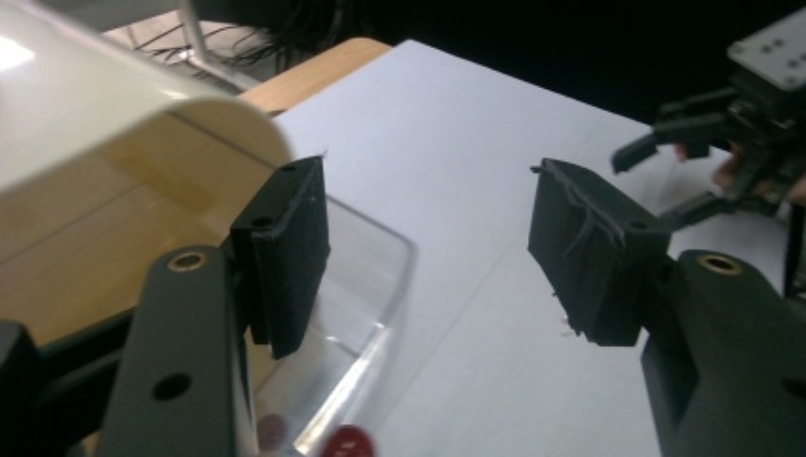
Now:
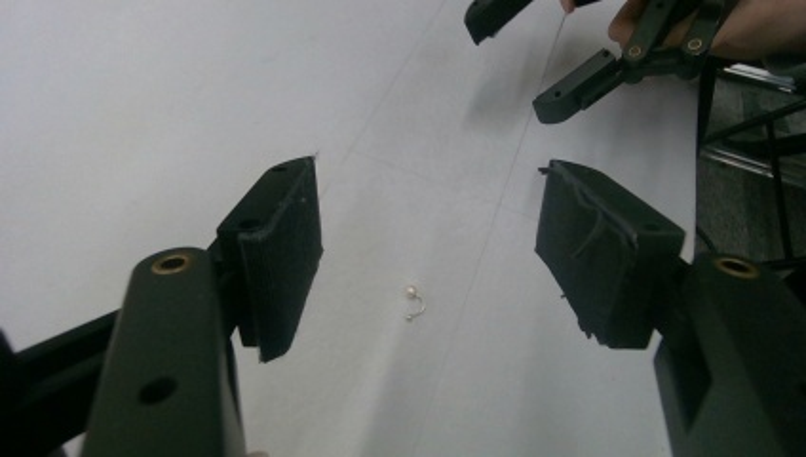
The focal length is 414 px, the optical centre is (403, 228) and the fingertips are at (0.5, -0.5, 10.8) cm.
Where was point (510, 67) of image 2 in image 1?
[634, 190]
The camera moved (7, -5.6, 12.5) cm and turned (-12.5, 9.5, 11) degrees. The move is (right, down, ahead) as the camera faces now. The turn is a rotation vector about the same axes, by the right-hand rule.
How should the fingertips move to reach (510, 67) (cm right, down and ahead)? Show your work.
Match in image 1: (634, 190)
Lens distortion: small, but the point shifts too little to triangulate reliably
Depth by eye ≈ 29.5 cm
Right of the camera = (x − centre x) × depth / focal length = (510 − 403) × 29.5 / 414 = 7.6 cm
Down from the camera = (y − centre y) × depth / focal length = (67 − 228) × 29.5 / 414 = -11.5 cm
From the fingertips = (right, down, depth) − fingertips = (7.6, -11.5, 29.5) − (0.5, -0.5, 10.8) = (7.1, -11.0, 18.7) cm
Between the fingers? no
